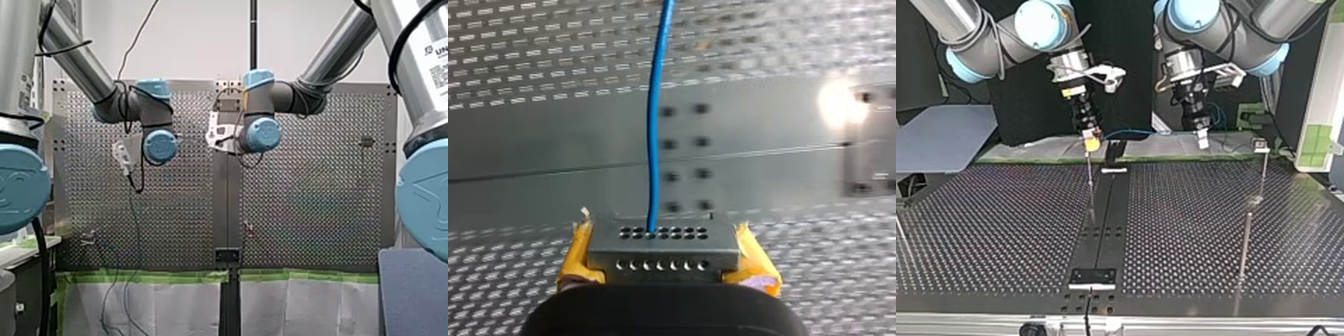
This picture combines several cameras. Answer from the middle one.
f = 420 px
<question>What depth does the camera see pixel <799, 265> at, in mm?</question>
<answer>407 mm.</answer>
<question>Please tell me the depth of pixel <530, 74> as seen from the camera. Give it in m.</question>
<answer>0.385 m.</answer>
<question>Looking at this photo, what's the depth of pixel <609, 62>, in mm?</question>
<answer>381 mm.</answer>
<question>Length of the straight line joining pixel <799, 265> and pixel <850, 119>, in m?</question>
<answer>0.143 m.</answer>
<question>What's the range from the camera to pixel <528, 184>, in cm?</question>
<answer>40.2 cm.</answer>
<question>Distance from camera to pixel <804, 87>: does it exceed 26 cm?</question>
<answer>Yes.</answer>
